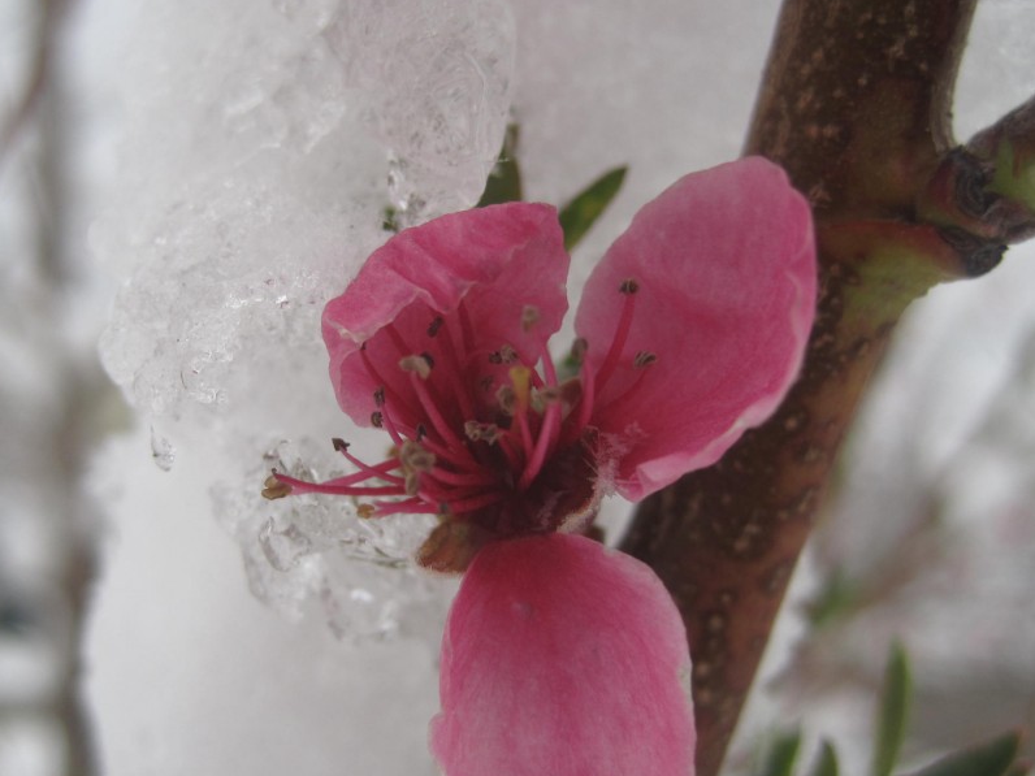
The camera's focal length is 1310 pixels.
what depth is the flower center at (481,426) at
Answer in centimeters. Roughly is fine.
6
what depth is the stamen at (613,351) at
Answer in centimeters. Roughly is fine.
6
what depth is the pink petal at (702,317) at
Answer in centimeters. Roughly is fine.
6
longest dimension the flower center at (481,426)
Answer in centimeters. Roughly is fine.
2
